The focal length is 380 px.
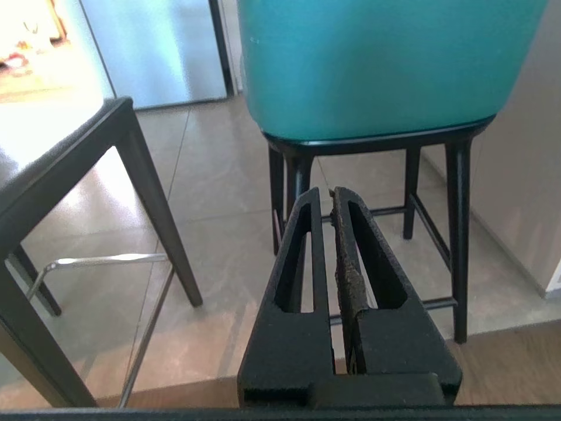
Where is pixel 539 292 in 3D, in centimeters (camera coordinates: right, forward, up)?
(65.3, 91.7, -20.6)

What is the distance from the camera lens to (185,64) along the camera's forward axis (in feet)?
6.782

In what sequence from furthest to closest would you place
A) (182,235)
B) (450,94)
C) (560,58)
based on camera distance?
(182,235) → (560,58) → (450,94)

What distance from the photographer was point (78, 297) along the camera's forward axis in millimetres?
1092

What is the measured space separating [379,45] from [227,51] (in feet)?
5.959

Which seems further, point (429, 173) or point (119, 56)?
point (119, 56)

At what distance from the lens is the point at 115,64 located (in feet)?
6.701

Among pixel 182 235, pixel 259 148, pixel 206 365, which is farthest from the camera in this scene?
pixel 259 148

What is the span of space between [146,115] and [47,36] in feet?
7.698

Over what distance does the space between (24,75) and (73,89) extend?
0.702m

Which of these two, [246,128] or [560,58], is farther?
[246,128]

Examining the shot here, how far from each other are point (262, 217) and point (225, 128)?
76.6cm

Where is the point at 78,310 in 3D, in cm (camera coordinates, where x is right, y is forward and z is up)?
(-54.8, 105.3, -27.2)

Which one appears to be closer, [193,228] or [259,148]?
[193,228]

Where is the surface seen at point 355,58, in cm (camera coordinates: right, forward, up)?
(8.7, 43.0, 17.4)

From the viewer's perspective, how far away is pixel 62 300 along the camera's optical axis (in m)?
1.087

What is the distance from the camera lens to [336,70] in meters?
0.443

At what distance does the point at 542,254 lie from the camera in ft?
2.623

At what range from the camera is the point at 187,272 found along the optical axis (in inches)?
36.76

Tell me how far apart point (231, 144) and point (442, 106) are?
4.405 ft

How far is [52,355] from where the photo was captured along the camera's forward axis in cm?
48.7

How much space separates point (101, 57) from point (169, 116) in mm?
441

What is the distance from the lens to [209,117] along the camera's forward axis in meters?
2.023
